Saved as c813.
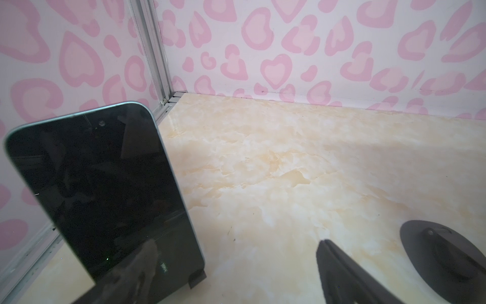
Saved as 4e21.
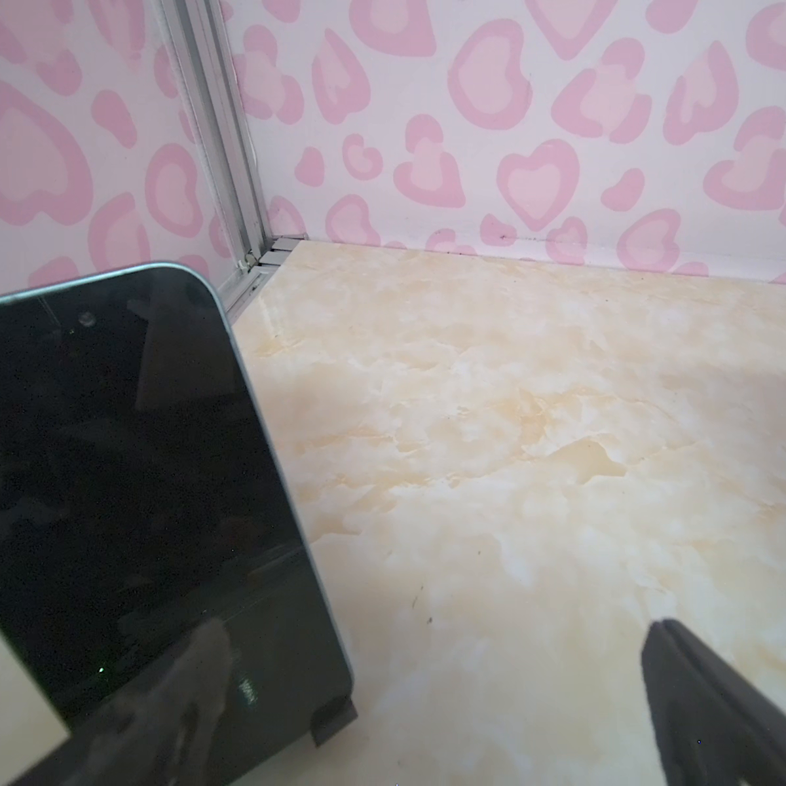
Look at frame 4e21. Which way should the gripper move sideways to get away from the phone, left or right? right
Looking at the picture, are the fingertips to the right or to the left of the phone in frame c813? right
